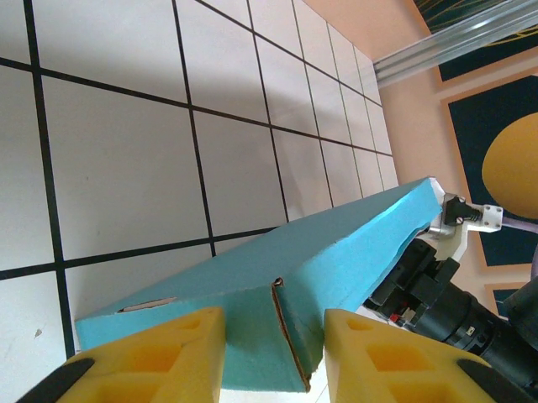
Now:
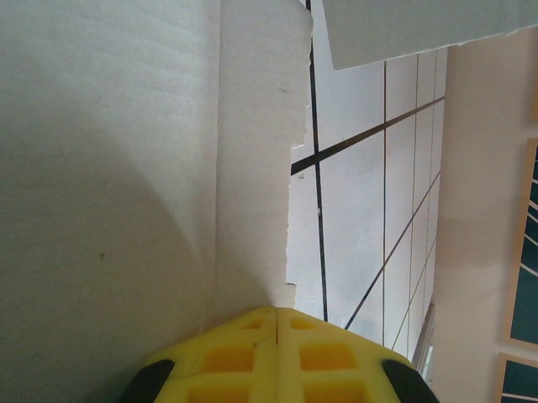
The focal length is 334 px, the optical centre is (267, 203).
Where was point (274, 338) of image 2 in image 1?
on the gripper
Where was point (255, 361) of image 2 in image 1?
on the gripper
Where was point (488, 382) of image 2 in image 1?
out of view
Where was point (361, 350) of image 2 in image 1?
on the gripper
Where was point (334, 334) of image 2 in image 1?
on the gripper
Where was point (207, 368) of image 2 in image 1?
on the gripper
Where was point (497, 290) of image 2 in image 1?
out of view
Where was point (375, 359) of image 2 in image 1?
on the gripper
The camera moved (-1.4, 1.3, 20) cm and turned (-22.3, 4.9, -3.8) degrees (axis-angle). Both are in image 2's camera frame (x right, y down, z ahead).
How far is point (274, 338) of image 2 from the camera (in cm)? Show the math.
In image 1: it moves with the camera, so can't triangulate
Depth ≈ 7.2 cm
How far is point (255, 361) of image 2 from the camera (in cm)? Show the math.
In image 1: it moves with the camera, so can't triangulate
Depth ≈ 6.3 cm
